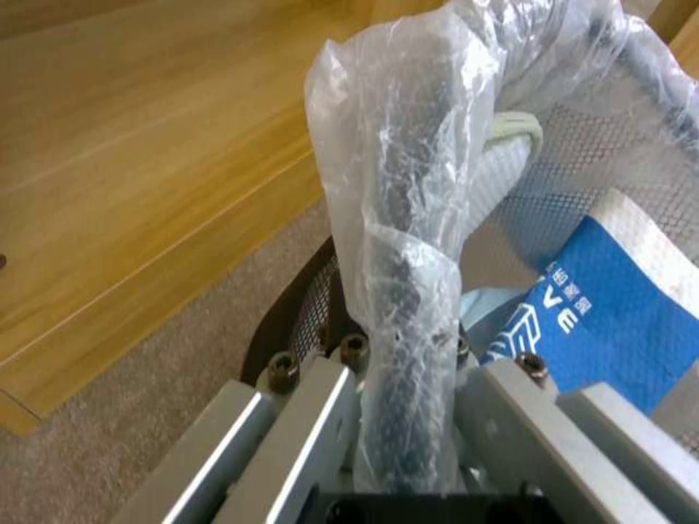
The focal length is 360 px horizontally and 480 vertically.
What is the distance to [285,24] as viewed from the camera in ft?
1.782

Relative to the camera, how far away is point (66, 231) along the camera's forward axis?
0.316m

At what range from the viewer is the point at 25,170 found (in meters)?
0.333

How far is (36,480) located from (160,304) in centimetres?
15.0

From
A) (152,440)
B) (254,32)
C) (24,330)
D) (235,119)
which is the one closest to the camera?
(24,330)

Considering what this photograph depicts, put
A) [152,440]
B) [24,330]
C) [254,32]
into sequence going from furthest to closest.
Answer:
[254,32] > [152,440] > [24,330]

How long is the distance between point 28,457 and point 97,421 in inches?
2.14

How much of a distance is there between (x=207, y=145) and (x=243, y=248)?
98mm

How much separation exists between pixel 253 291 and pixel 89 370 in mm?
173

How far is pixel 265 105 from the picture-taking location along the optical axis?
1.473ft

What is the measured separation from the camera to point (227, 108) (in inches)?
17.01

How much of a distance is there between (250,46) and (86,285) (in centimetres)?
32.6

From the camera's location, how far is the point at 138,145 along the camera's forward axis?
375 millimetres

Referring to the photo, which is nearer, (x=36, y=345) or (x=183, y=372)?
(x=36, y=345)

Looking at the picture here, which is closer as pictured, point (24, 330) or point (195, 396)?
point (24, 330)

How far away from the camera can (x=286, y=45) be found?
0.521m

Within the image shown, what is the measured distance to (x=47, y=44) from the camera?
408mm

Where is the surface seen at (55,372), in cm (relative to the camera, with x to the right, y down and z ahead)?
(-25.9, 7.2, 31.0)

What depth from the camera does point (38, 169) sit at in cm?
33.6

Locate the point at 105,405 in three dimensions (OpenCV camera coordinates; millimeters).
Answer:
(-240, 105, 347)

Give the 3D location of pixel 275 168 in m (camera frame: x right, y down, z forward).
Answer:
(-0.084, -0.083, 0.409)

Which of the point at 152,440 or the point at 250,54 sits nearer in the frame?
the point at 152,440

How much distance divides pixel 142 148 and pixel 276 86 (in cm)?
17.9
